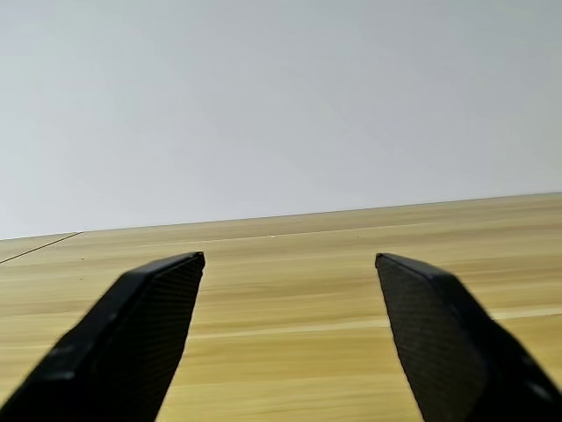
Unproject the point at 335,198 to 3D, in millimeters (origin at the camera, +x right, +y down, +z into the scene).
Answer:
(114, -70, 609)

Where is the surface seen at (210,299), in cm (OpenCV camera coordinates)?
(-9.2, 8.7, 32.6)

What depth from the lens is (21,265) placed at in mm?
499

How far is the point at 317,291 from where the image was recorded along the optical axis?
1.078 feet

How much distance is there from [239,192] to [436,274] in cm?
57.4

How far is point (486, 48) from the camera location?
50.2 cm

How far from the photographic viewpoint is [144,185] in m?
0.613

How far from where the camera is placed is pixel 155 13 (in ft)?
1.675

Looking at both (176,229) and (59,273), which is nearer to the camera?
(59,273)

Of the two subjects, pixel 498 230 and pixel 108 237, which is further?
pixel 108 237

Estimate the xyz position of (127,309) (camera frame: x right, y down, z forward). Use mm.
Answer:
(-34, 18, 58)

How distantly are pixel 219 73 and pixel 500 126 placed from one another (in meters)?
0.581

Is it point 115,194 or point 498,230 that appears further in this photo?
point 115,194

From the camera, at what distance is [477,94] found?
1.729ft

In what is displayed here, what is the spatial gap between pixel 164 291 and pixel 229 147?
0.551m

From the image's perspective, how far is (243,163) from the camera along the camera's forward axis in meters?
0.592

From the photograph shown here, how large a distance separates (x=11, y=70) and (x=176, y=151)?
0.390 metres

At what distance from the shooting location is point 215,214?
0.638 metres

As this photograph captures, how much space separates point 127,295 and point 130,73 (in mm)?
644

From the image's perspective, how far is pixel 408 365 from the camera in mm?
78

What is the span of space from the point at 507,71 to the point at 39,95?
37.78 inches
